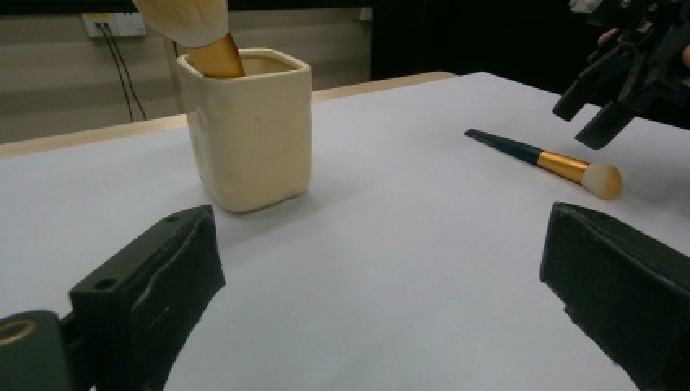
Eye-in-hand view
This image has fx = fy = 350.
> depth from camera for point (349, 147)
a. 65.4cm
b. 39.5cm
b
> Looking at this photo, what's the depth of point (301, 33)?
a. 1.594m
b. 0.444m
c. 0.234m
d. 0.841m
a
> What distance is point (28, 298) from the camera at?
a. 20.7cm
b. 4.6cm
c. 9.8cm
a
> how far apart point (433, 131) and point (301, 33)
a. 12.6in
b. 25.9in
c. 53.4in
c
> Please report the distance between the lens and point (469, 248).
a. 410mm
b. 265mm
b
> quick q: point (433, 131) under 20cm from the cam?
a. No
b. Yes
a
